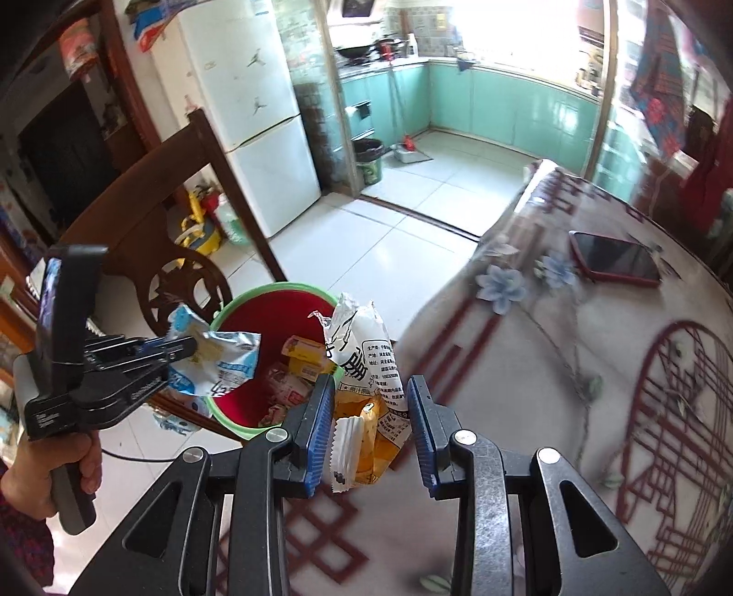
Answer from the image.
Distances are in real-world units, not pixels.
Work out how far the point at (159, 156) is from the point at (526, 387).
I'd say 556 millimetres.

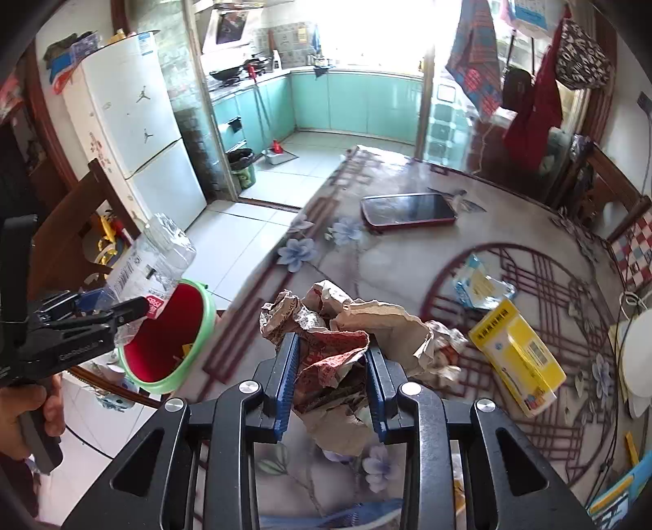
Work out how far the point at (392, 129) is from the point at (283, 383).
I'd say 2652 millimetres.

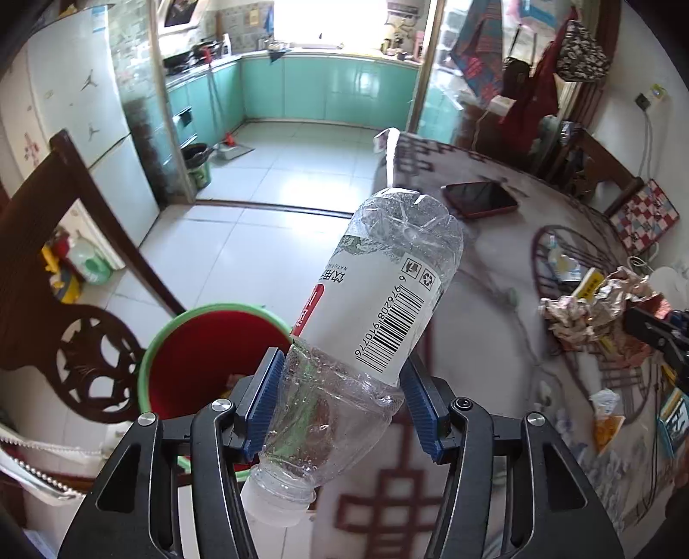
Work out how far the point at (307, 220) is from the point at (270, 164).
I'd say 698 millimetres.

